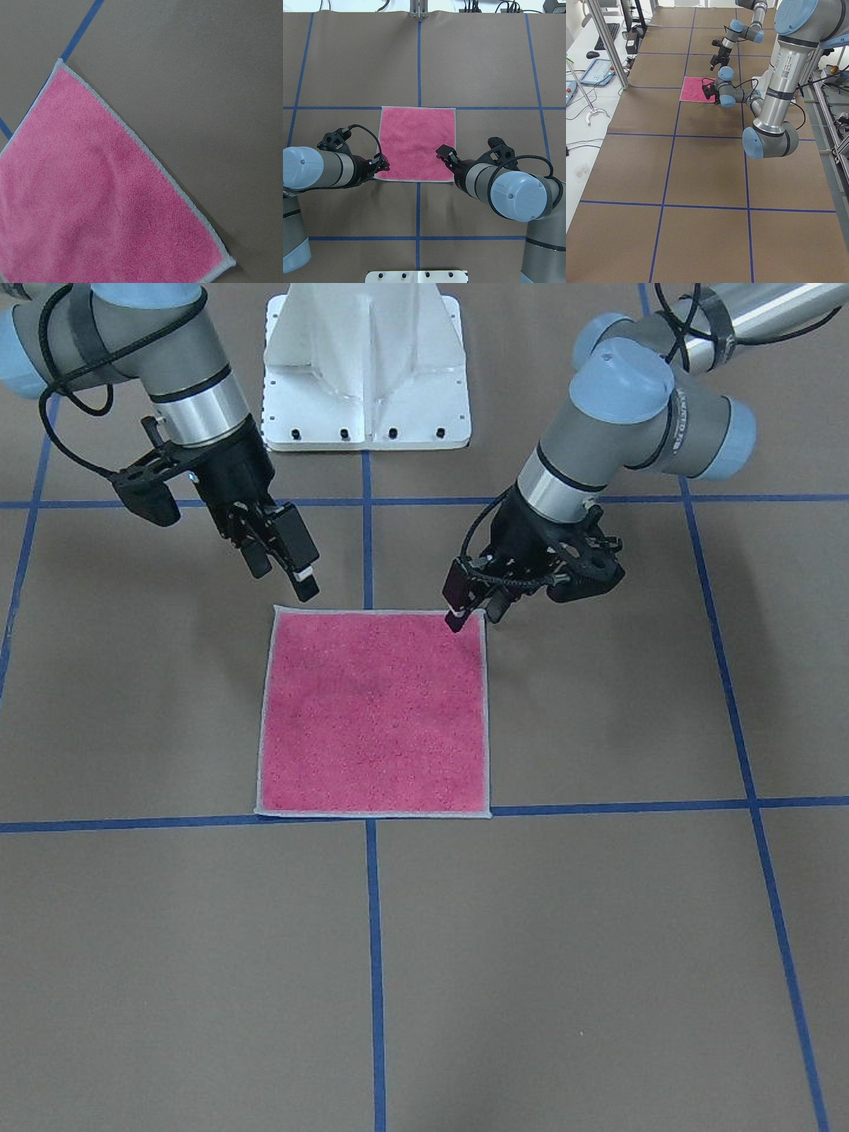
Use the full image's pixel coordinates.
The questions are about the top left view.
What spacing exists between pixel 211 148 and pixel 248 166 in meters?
0.030

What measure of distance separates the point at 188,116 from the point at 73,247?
16.9cm

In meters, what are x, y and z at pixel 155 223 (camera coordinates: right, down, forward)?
(0.012, 0.069, 0.231)

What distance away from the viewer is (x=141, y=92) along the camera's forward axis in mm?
246

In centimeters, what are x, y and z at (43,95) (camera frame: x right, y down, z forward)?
(-10.9, -5.1, 29.6)

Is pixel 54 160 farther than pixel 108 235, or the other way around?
pixel 54 160

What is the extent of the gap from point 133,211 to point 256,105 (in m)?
0.130

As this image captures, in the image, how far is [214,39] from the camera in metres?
0.220

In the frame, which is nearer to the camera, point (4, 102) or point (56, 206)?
point (56, 206)

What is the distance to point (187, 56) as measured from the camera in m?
0.228

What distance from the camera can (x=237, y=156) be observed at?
0.209 m

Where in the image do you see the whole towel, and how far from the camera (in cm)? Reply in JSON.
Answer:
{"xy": [94, 194], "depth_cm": 25.8}

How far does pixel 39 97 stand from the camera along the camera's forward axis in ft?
0.978

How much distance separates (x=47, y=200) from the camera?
28.6cm

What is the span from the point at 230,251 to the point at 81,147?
0.523 feet

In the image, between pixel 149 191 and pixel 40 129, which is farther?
pixel 40 129

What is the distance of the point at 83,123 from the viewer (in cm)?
26.9

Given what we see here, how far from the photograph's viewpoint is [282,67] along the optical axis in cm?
19.8
